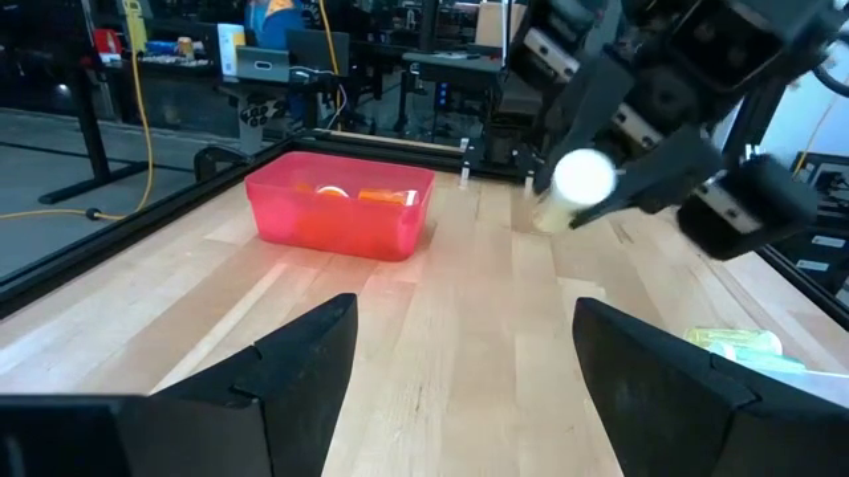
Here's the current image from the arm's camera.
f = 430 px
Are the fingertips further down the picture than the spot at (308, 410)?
No.

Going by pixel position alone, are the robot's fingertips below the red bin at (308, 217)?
Yes.

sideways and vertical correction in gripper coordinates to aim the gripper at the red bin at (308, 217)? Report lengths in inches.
5.2 inches to the left, 2.7 inches down.

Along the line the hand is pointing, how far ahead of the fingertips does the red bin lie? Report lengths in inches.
About 12.4 inches.

